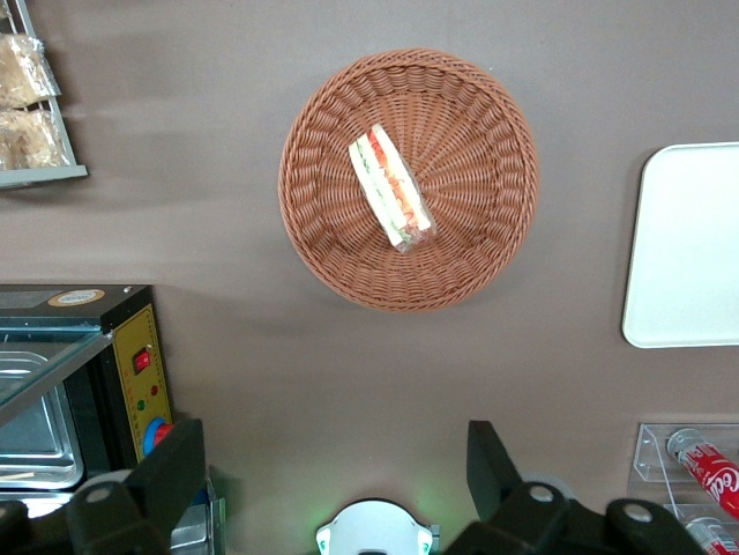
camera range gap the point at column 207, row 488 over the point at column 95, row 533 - 22.3 in
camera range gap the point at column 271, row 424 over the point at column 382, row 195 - 8.4 in
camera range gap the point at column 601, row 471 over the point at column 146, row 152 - 5.0 in
